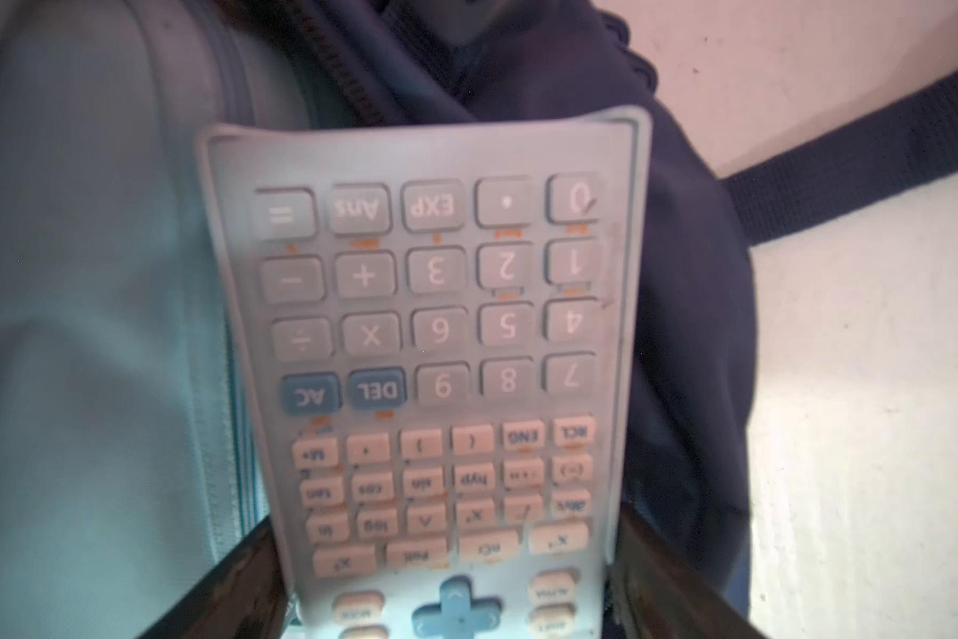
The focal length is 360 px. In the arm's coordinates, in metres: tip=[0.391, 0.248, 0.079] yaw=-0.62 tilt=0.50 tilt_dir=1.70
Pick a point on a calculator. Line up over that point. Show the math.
Calculator: pixel (432, 331)
Spot straight below the gripper: (462, 523)
Offset right in the image ≈ 0.003 m
Offset up in the image ≈ 0.051 m
Image right, in the arm's axes = (cos(yaw), sin(yaw)) = (cos(-0.62), sin(-0.62)) = (0.814, -0.581)
Image up, in the arm's axes = (-sin(yaw), cos(yaw)) = (0.581, 0.814)
Move = offset right × image right + offset up × image up = 0.003 × (0.814, -0.581) + 0.051 × (0.581, 0.814) = (0.032, 0.040) m
New position = tip + move = (0.391, 0.248) + (0.032, 0.040) = (0.423, 0.288) m
Length of the move = √(0.032² + 0.040²) = 0.051 m
Already lined up (within 0.02 m)? 0.051 ≥ 0.02, so no
